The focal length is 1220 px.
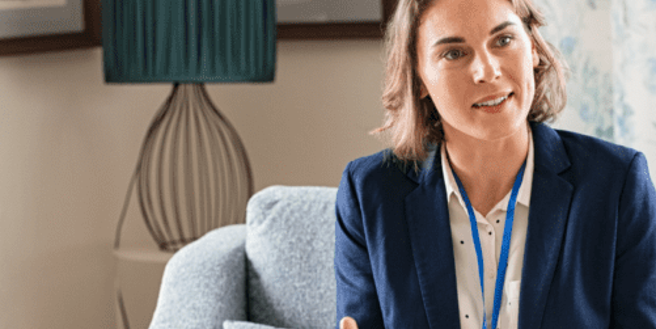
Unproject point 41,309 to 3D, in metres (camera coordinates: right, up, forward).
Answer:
(-0.86, -0.44, 3.71)

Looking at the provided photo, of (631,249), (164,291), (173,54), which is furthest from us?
(173,54)

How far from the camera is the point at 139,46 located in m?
3.37

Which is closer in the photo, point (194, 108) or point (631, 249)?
point (631, 249)

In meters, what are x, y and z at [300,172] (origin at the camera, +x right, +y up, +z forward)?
(-0.09, -0.03, 4.03)

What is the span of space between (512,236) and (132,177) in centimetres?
220

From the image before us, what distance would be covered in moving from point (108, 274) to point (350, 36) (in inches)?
43.5

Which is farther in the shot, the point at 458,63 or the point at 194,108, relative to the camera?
the point at 194,108

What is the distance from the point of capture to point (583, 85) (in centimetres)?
329

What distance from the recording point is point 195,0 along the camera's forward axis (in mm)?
3353

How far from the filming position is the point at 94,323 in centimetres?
393

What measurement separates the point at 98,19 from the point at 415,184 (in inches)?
78.1

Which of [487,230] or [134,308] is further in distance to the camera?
[134,308]

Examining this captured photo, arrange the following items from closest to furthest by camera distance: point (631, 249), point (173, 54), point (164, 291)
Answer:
point (631, 249)
point (164, 291)
point (173, 54)

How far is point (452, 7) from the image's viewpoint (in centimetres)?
204

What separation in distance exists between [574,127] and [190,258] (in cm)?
124

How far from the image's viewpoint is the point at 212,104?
12.8 feet

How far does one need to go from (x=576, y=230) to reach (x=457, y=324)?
0.25 meters

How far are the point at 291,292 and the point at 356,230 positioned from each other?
45 centimetres

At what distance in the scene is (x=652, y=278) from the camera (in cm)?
193

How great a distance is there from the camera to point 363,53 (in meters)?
3.88

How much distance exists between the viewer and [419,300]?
6.52 feet

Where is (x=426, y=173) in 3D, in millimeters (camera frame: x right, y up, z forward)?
(168, -16, 2074)
